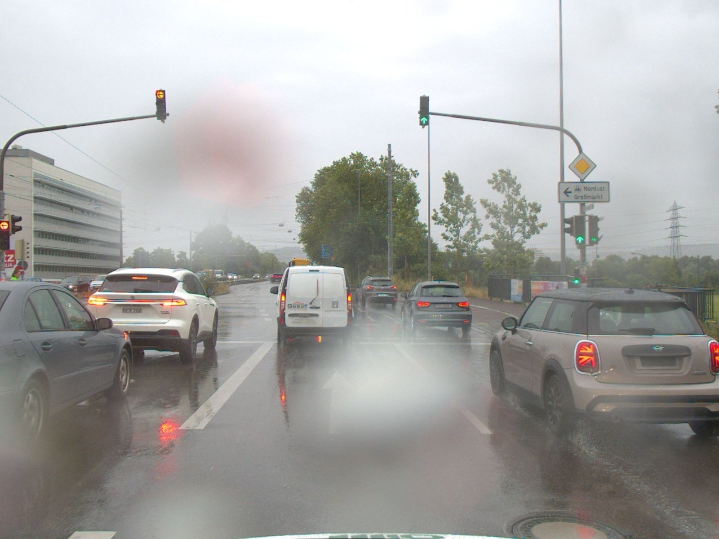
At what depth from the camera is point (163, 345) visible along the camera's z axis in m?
12.7

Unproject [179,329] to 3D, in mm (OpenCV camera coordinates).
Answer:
(-3114, 996, 12487)

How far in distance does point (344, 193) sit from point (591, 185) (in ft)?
194

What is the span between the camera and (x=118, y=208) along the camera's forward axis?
40.5ft

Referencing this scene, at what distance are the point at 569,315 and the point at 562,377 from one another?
30.8 inches

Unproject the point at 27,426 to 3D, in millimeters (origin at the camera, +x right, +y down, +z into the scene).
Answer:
(-2576, 1163, 5602)

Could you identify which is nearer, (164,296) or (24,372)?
(24,372)

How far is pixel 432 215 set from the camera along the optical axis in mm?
49536

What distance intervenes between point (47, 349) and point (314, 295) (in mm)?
9913

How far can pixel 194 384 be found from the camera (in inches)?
493

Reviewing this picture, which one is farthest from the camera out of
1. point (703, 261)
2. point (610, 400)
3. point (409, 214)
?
point (409, 214)

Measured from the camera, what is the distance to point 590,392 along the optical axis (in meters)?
6.66

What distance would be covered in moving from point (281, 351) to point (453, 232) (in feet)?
117

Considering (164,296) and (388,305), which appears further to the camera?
(388,305)

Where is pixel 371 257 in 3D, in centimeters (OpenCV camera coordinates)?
(120, -113, 7122)

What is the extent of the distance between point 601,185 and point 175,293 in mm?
14018

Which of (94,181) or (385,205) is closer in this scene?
(94,181)

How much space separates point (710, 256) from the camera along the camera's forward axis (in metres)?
20.7

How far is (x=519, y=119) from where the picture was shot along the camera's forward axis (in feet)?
71.3

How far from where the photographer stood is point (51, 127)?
21003mm

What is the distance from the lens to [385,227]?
7670 centimetres

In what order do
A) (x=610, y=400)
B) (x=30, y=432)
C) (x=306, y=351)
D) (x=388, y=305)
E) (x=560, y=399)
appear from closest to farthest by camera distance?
1. (x=30, y=432)
2. (x=610, y=400)
3. (x=560, y=399)
4. (x=306, y=351)
5. (x=388, y=305)

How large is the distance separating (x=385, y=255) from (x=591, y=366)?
69.1 metres
